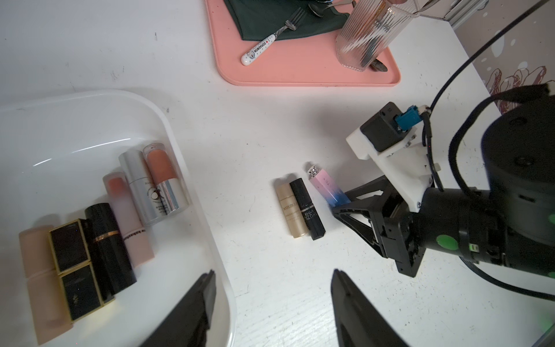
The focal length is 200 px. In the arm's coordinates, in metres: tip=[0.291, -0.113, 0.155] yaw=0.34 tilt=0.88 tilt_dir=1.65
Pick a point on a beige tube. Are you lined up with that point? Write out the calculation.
Beige tube: at (290, 206)
Spot straight below the gripper: (235, 263)
Error right in the picture ≈ 0.061 m
Error up in the picture ≈ 0.062 m
Picture right, in the arm's axes = (cos(yaw), sin(yaw)) = (cos(0.34), sin(0.34)) = (0.943, 0.333)
Picture up, in the arm's axes = (-sin(yaw), cos(yaw)) = (-0.333, 0.943)
Move = error right × picture right + error up × picture up = 0.061 × (0.943, 0.333) + 0.062 × (-0.333, 0.943) = (0.037, 0.079) m
New position = tip + move = (0.291, -0.113) + (0.037, 0.079) = (0.328, -0.034) m
Distance to move = √(0.037² + 0.079²) = 0.087 m
Lined up (within 0.02 m)? 0.087 ≥ 0.02, so no
